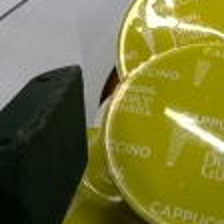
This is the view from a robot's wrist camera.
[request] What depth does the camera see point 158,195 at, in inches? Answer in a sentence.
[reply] In camera coordinates, point 158,195 has a depth of 3.6 inches.
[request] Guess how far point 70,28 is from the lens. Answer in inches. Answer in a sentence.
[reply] From the lens, point 70,28 is about 5.6 inches away.
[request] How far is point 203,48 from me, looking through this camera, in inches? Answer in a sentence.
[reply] The scene depth at point 203,48 is 4.3 inches.
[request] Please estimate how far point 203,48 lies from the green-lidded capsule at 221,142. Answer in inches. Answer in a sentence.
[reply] The direct distance between point 203,48 and the green-lidded capsule at 221,142 works out to 1.1 inches.
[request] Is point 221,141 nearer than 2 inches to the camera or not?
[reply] no
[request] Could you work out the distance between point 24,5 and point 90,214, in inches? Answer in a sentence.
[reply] The estimated distance from point 90,214 to point 24,5 is 2.4 inches.
